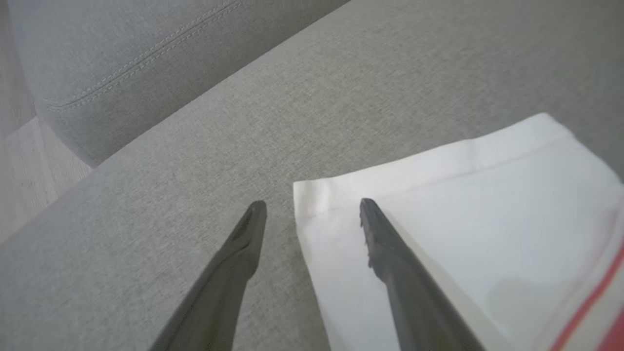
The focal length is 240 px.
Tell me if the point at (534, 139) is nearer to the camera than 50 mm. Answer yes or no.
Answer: No.
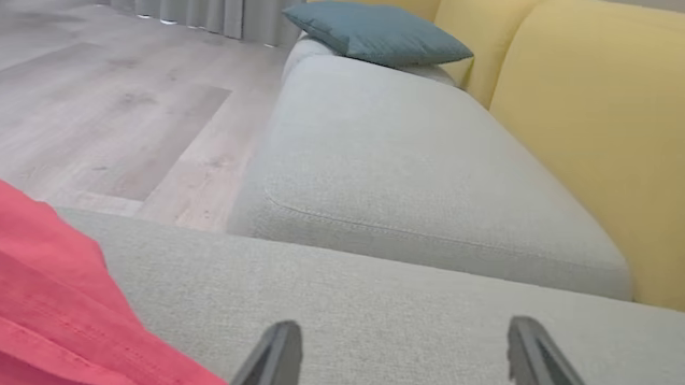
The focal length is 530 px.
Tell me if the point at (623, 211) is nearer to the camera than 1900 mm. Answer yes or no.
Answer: Yes.
